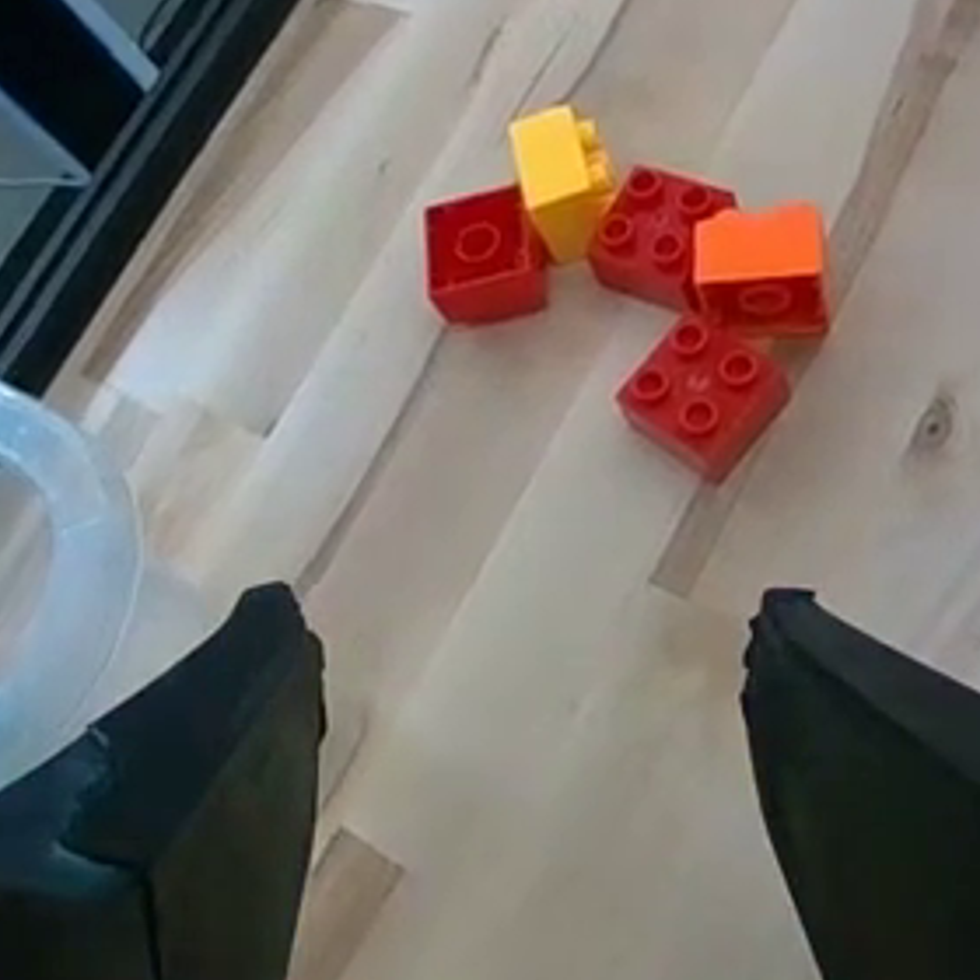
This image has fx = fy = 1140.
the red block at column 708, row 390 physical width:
0.03 m
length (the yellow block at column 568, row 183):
0.04 m
